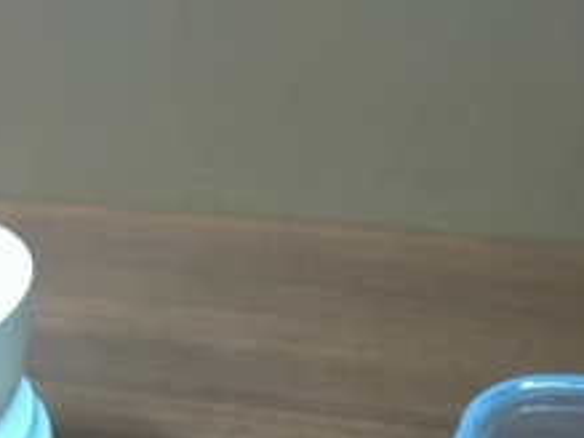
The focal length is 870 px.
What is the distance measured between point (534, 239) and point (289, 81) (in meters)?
0.200

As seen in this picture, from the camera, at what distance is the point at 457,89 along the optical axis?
568 millimetres

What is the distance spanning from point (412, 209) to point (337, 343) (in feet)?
0.514

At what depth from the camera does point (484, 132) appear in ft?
1.886

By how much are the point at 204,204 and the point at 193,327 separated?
160 millimetres

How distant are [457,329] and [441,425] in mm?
93

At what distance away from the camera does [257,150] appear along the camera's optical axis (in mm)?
619

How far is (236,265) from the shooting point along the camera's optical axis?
1.885ft

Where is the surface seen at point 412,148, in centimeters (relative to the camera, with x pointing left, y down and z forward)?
(-8.3, -4.7, 59.1)

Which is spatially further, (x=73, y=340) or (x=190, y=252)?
(x=190, y=252)

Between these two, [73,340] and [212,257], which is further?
[212,257]

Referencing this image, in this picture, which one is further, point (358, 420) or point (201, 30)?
point (201, 30)

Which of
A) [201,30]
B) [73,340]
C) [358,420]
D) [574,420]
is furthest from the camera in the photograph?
[201,30]

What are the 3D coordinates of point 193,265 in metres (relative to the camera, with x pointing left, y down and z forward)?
(0.063, 0.032, 0.576)

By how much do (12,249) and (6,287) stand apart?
18 millimetres

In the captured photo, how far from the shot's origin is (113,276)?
565 millimetres

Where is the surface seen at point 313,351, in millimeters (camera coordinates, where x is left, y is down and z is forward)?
(-13, 74, 480)

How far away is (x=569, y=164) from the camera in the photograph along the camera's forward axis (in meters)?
0.569

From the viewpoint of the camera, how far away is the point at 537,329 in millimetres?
496

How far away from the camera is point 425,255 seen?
587 mm

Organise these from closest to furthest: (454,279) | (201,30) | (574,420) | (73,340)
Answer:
(574,420), (73,340), (454,279), (201,30)

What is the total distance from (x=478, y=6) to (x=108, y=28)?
24.9 cm

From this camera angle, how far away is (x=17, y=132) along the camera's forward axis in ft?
2.165
